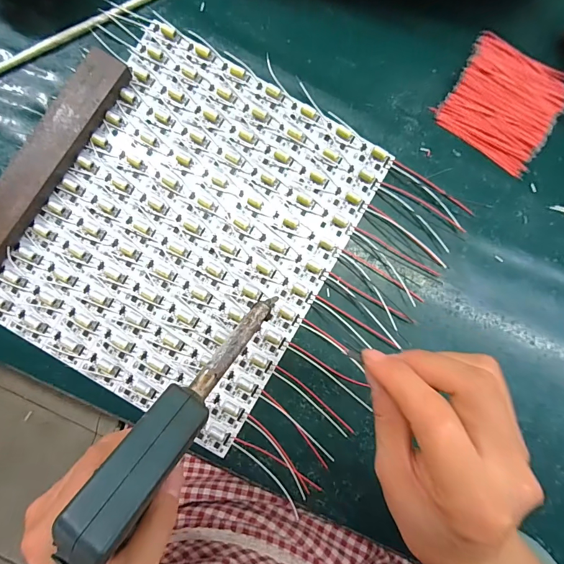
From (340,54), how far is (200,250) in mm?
208

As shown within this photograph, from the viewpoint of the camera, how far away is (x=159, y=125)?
0.971 feet

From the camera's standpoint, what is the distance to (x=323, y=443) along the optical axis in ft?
0.999

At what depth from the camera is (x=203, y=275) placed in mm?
297

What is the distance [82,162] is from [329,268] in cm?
22.5

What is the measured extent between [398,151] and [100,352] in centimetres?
30.4

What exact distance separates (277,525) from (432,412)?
0.229 m

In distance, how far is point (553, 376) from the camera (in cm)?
32.7

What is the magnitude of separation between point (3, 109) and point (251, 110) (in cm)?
21.4

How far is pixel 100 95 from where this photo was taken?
10.88 inches

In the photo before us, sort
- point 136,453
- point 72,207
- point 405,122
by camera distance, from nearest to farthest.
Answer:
point 136,453, point 72,207, point 405,122

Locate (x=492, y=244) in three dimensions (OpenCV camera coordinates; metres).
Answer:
(0.175, -0.032, 0.329)

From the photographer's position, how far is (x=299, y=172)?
31.0 centimetres

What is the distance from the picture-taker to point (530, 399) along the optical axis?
0.325 metres

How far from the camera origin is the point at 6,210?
26.6 cm

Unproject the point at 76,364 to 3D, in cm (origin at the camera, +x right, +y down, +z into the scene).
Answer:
(-17.0, 6.8, 28.2)

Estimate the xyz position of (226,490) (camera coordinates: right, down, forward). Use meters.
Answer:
(-0.054, 0.194, 0.337)

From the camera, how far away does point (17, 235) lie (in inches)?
10.74

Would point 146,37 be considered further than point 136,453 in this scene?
Yes

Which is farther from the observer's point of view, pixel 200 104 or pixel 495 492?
pixel 200 104

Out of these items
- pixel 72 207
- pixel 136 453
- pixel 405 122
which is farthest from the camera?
pixel 405 122

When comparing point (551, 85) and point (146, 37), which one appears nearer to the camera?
point (146, 37)

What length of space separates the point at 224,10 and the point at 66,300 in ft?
0.934
